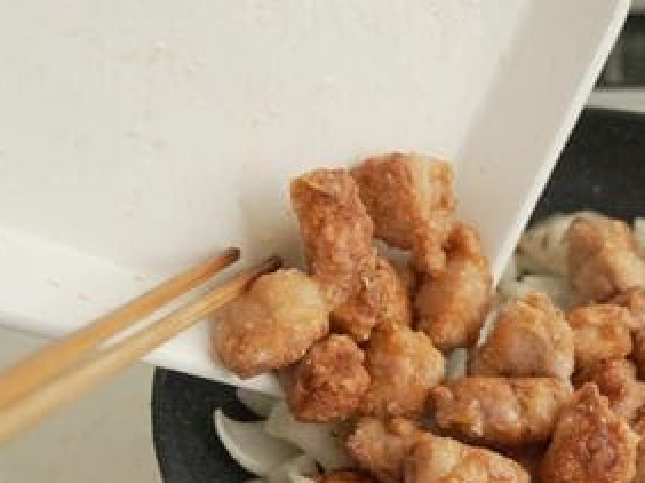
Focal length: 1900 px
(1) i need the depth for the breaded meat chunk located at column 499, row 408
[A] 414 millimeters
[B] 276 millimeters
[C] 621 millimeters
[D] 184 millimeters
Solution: C
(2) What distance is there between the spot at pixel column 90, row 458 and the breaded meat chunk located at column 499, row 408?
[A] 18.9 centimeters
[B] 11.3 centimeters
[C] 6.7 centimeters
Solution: A
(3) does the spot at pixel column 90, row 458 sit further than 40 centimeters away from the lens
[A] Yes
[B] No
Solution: A
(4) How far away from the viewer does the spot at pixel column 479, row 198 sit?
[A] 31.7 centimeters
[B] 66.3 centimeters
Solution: B
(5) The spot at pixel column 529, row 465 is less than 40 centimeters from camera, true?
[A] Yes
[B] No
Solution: B
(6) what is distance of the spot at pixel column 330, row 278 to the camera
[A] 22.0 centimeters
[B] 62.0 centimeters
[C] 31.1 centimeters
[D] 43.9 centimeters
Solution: B
